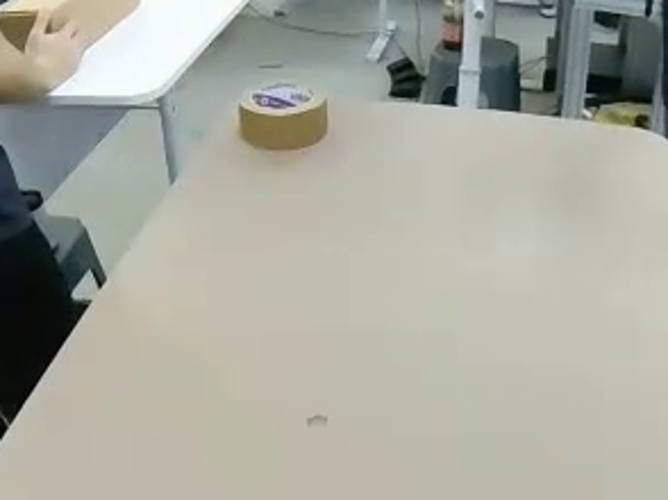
Is the tape roll's width bigger than 7.9 cm? Yes or no?
Yes.

I'd like the distance from the camera to the tape roll.
93.8 cm.

